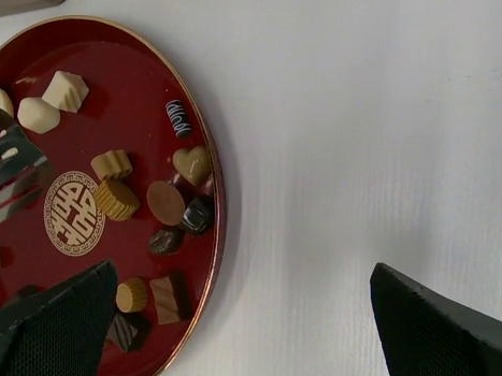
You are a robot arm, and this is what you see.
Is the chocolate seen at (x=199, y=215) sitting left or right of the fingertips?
Left.
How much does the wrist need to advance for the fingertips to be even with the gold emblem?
136 millimeters.
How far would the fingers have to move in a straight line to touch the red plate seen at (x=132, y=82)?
225 millimeters.
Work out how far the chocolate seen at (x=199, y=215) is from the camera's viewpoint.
271 millimeters.
